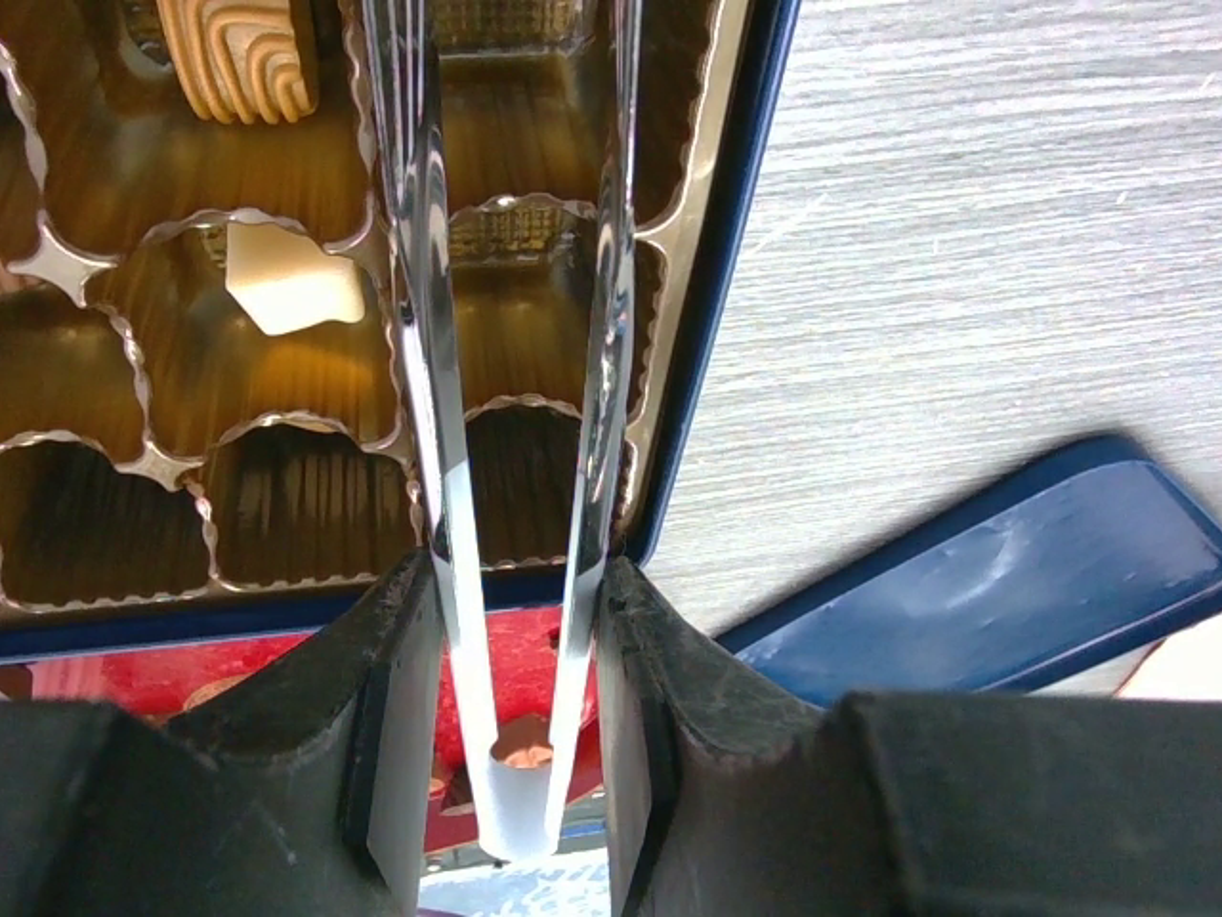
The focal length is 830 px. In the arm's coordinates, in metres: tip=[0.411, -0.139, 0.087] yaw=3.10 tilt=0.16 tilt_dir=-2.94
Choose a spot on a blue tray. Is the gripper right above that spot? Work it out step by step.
Blue tray: pixel (1081, 562)
Where the gripper would land: (471, 326)
Error right in the image: about 0.236 m
Error up in the image: about -0.146 m
Image right, in the arm's axes = (cos(yaw), sin(yaw)) = (cos(3.10), sin(3.10)) = (-0.999, 0.042)
Image up, in the arm's axes = (-sin(yaw), cos(yaw)) = (-0.042, -0.999)
Move = error right * image right + error up * image up = 0.236 * (-0.999, 0.042) + (-0.146) * (-0.042, -0.999) = (-0.230, 0.156) m
Target = tip + move = (0.411, -0.139) + (-0.230, 0.156) = (0.181, 0.017) m
Length of the move = sqrt((-0.230)^2 + 0.156^2) = 0.278 m
Lined up (within 0.02 m)? 0.278 >= 0.02, so no
